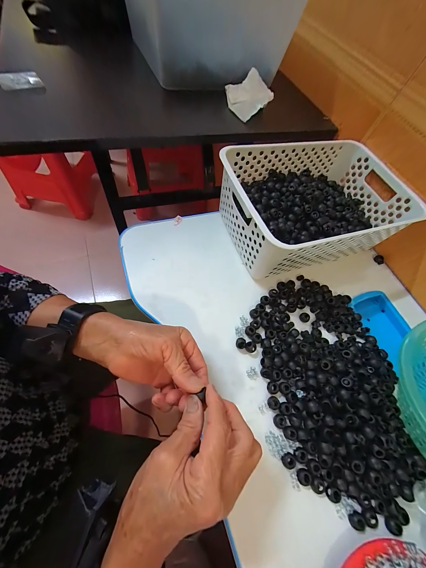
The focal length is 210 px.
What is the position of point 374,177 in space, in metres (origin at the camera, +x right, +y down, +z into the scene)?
(0.302, -0.200, 0.398)

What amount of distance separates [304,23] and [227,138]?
0.22m

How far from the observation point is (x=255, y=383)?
0.28 m

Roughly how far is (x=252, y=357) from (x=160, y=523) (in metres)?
0.19

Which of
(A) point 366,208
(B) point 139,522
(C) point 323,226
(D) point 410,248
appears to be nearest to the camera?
(B) point 139,522

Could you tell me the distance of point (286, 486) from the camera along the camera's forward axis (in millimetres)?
240

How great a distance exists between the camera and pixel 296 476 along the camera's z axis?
0.24m

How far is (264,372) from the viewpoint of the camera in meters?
0.28

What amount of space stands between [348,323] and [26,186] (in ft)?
4.36

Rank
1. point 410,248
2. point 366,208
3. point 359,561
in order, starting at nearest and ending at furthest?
point 359,561
point 410,248
point 366,208

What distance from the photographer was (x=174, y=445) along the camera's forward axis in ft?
0.56

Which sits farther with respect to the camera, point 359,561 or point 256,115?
point 256,115

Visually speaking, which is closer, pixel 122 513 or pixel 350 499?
pixel 122 513

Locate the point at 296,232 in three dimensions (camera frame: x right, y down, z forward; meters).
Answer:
(0.132, -0.082, 0.338)

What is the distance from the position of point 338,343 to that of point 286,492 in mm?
198

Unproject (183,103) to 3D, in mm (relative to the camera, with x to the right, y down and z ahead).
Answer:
(-64, -390, 459)

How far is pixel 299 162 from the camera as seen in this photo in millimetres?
401

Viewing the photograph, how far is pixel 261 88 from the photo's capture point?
0.39m

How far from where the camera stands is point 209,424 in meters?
0.17

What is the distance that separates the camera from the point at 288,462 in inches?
9.62

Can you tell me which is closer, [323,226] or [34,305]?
[34,305]

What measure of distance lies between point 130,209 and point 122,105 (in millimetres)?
297

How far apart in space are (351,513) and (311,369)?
147 mm
